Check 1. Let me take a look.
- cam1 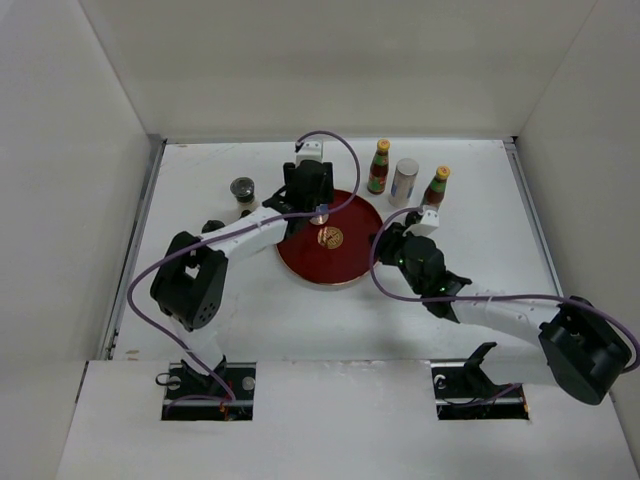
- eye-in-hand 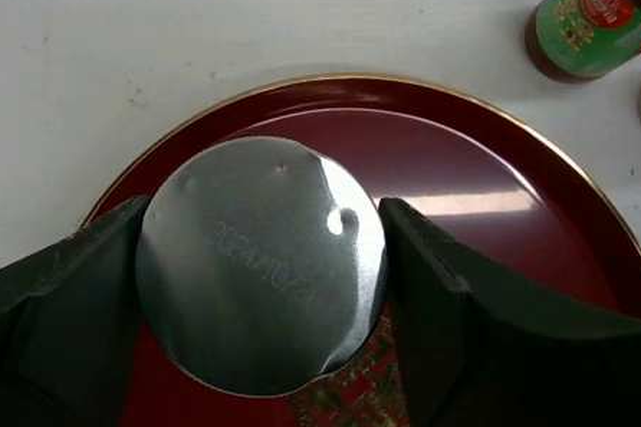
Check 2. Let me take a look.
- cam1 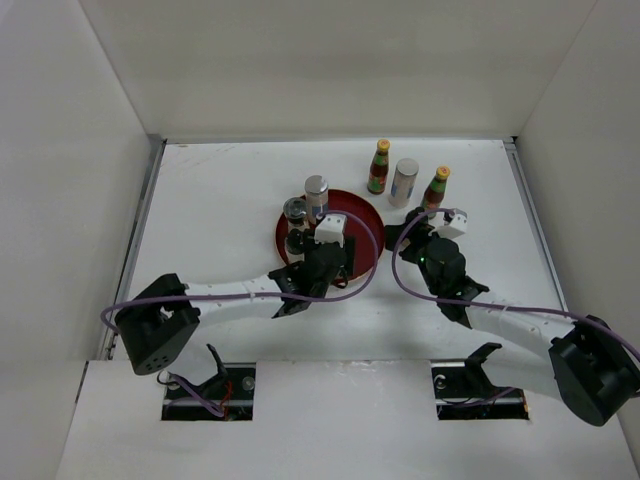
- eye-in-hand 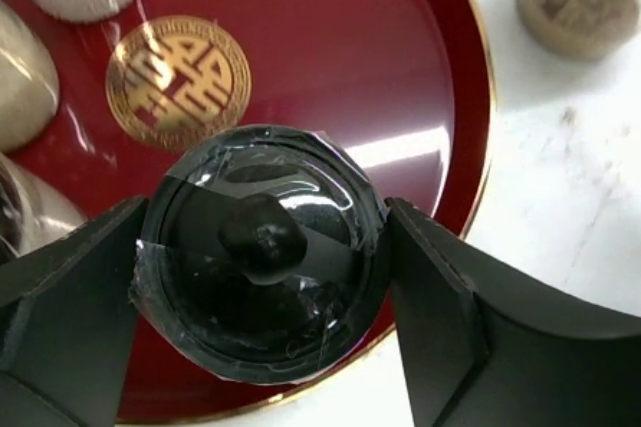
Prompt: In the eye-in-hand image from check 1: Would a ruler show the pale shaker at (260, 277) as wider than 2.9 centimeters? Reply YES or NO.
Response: YES.

